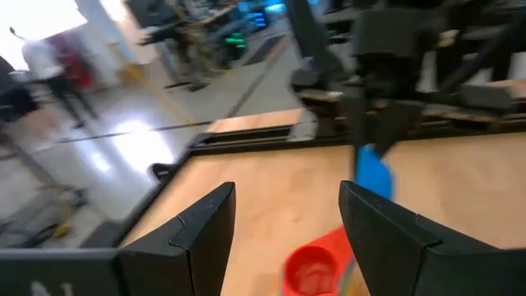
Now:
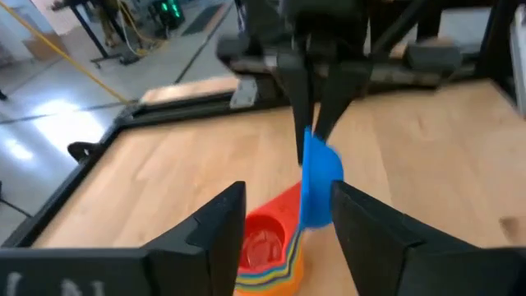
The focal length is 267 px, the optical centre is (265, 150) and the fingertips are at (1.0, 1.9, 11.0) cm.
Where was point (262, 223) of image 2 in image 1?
[316, 255]
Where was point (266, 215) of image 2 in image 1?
[320, 248]
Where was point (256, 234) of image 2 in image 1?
[310, 265]
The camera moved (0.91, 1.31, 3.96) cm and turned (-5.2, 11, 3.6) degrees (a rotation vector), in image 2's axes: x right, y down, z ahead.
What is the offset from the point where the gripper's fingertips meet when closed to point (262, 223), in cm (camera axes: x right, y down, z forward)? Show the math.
In image 1: (316, 255)
Lens distortion: small
With the camera's turn undone = (316, 255) rotated by (5.2, -11, -3.6) degrees = (269, 225)
Parallax in x = 269 - 262 = 7 px, too small to triangulate
Depth ≈ 26.4 cm
Right of the camera = (x - centre x) × depth / focal length = (262 - 265) × 26.4 / 267 = -0.3 cm
Down from the camera = (y - centre y) × depth / focal length = (223 - 150) × 26.4 / 267 = 7.2 cm
From the fingertips = (right, down, depth) - fingertips = (-0.3, 7.2, 26.4) - (1.0, 1.9, 11.0) = (-1.3, 5.3, 15.4) cm
Between the fingers? no
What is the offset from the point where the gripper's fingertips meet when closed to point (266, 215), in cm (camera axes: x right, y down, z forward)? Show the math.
In image 1: (320, 248)
Lens distortion: small
With the camera's turn undone = (320, 248) rotated by (5.2, -11, -3.6) degrees = (272, 218)
Parallax in x = 272 - 266 = 6 px, too small to triangulate
Depth ≈ 26.2 cm
Right of the camera = (x - centre x) × depth / focal length = (266 - 265) × 26.2 / 267 = 0.1 cm
Down from the camera = (y - centre y) × depth / focal length = (215 - 150) × 26.2 / 267 = 6.4 cm
From the fingertips = (right, down, depth) - fingertips = (0.1, 6.4, 26.2) - (1.0, 1.9, 11.0) = (-0.9, 4.5, 15.2) cm
Between the fingers? no
